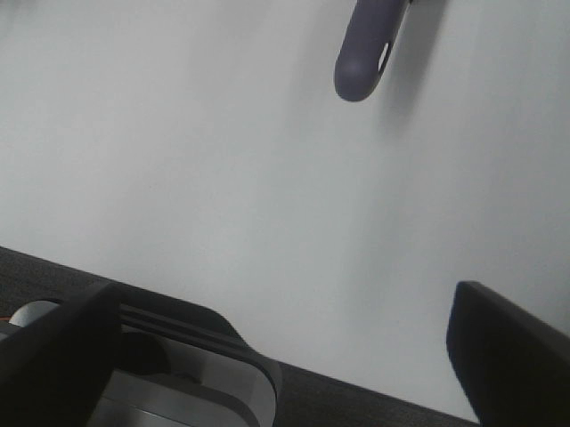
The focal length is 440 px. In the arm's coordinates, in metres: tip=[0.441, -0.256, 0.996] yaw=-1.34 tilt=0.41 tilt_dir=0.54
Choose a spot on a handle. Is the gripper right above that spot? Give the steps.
Handle: at (375, 22)
Going straight down, the gripper lands at: (317, 242)
Gap right in the picture ≈ 0.037 m
Gap up in the picture ≈ 0.140 m
Picture right, in the arm's axes = (cos(yaw), sin(yaw)) = (cos(-1.34), sin(-1.34)) = (0.229, -0.973)
Picture up, in the arm's axes = (-sin(yaw), cos(yaw)) = (0.973, 0.229)
Move = gap right * picture right + gap up * picture up = 0.037 * (0.229, -0.973) + 0.140 * (0.973, 0.229) = (0.145, -0.004) m
Target = tip + move = (0.441, -0.256) + (0.145, -0.004) = (0.586, -0.260) m
Length of the move = sqrt(0.145^2 + (-0.004)^2) = 0.145 m
Lined up (within 0.02 m)? 0.145 >= 0.02, so no
